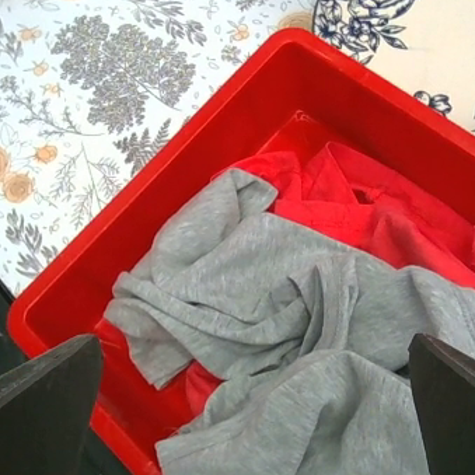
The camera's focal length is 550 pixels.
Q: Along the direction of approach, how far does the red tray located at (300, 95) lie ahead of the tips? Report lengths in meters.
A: 0.31 meters.
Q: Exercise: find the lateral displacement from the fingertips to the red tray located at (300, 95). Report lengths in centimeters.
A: 3 centimeters right.
